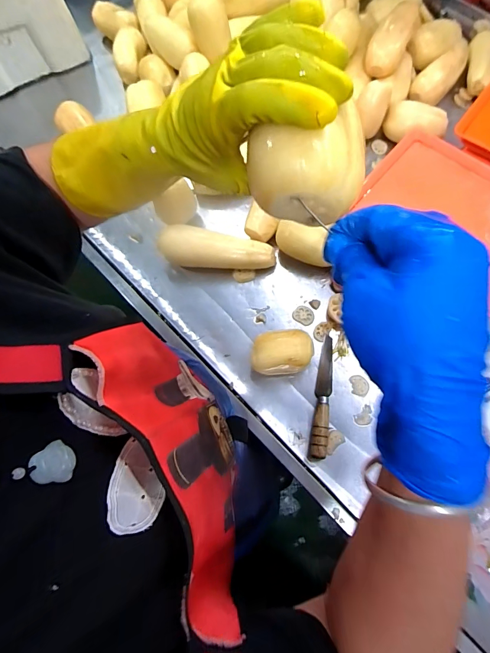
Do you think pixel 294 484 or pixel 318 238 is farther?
pixel 294 484

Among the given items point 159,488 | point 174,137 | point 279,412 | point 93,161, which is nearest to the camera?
point 159,488

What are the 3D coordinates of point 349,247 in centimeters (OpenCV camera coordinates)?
(6.1, -4.5, 18.8)

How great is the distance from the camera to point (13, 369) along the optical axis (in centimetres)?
20.3

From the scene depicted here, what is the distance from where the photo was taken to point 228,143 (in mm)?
233

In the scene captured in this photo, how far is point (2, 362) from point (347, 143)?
241 millimetres

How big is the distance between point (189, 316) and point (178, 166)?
0.373 metres

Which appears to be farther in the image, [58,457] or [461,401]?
[58,457]

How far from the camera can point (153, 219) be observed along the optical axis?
70.6cm

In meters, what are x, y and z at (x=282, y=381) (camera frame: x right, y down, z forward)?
(0.069, 0.095, 0.579)

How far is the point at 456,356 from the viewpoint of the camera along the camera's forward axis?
0.132 meters

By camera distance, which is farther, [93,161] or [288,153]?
[93,161]

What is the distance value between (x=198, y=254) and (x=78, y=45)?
0.618m

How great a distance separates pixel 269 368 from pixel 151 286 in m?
0.281

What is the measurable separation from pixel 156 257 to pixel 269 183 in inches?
19.53

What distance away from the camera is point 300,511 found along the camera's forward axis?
3.661 feet

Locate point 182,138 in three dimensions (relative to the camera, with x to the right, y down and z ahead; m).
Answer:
(-0.043, -0.136, 0.252)

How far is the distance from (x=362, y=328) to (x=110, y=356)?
175mm

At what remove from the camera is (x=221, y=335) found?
2.000ft

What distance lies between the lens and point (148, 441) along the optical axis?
21.7cm

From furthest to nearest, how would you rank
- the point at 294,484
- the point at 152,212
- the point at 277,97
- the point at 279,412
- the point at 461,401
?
the point at 294,484 → the point at 152,212 → the point at 279,412 → the point at 277,97 → the point at 461,401

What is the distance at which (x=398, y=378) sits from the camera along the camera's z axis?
140 mm

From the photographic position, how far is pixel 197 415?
11.26 inches
